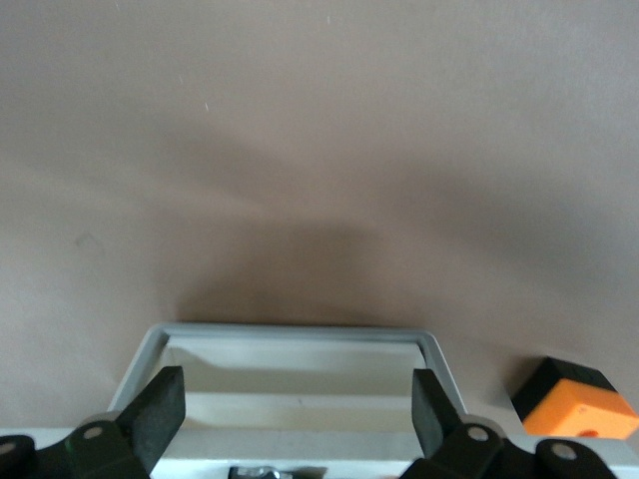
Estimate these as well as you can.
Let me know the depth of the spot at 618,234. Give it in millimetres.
345 mm

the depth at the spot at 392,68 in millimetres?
282 mm

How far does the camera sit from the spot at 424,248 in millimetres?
354 mm

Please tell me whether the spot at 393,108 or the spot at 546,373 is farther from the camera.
the spot at 546,373

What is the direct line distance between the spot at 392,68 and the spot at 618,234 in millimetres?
254 mm

